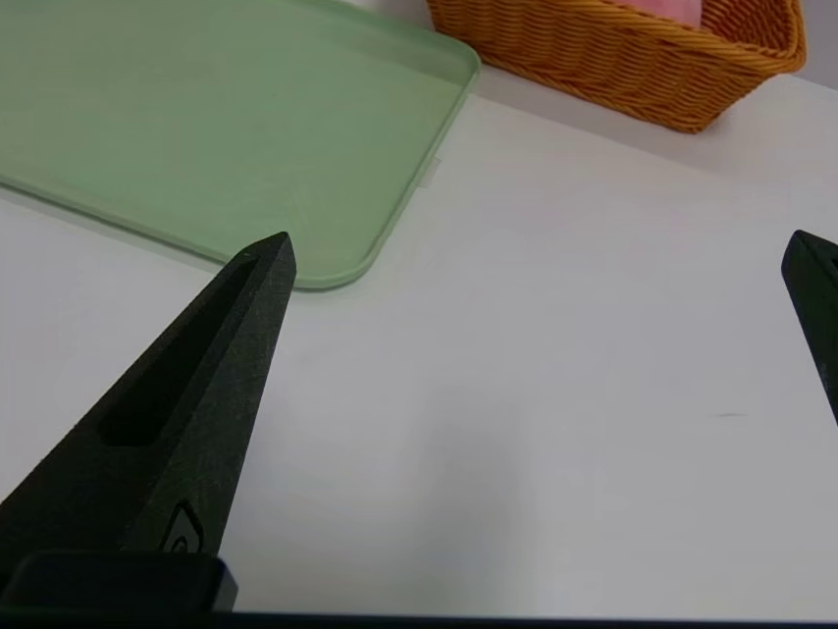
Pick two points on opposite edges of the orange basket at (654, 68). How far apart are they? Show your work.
Real size ≈ 26.1 cm
Edge pixels: (433, 19), (804, 38)
Size in pixels = √((804 − 433)² + (38 − 19)²) = 371 px
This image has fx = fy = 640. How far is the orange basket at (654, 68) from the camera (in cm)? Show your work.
Distance from the camera = focal length × real size ÷ size in pixels = 640 × 26.1 ÷ 371 = 45.0 cm
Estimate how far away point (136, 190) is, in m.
0.340
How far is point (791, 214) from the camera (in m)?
0.448
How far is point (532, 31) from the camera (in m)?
0.449
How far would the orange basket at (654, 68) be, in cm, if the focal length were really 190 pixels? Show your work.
Distance from the camera = focal length × real size ÷ size in pixels = 190 × 26.1 ÷ 371 = 13.4 cm
